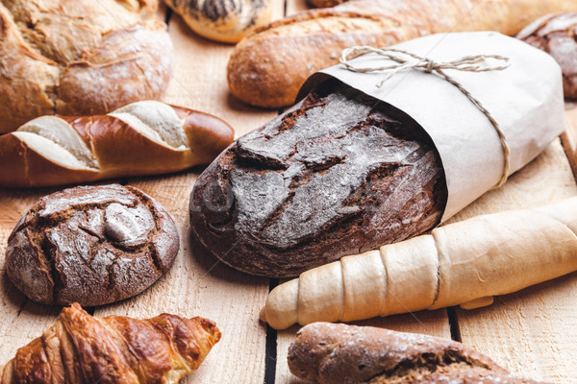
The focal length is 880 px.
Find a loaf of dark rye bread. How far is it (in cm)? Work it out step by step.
Position in the image: (319, 186)
Edge pixels: (192, 225), (435, 150)
Size in the image = sqrt((435 - 192)^2 + (225 - 150)^2) = 254 px
Real size ≈ 16.5 cm
Depth = focal length * real size / size in the image = 880 * 16.5 / 254 = 57.2 cm
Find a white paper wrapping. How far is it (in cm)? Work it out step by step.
Position in the image: (460, 116)
Edge pixels: (312, 76), (564, 130)
Size in the image = sqrt((564 - 312)^2 + (130 - 76)^2) = 258 px
Real size ≈ 18.0 cm
Depth = focal length * real size / size in the image = 880 * 18.0 / 258 = 61.4 cm
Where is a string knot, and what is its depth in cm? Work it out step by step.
Position in the image: (439, 69)
Edge pixels: (348, 48), (506, 138)
Size in the image = sqrt((506 - 348)^2 + (138 - 48)^2) = 182 px
Real size ≈ 12.9 cm
Depth = focal length * real size / size in the image = 880 * 12.9 / 182 = 62.4 cm
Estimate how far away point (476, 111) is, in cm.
60.3
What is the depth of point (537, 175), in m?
0.67
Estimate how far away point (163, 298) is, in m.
0.57
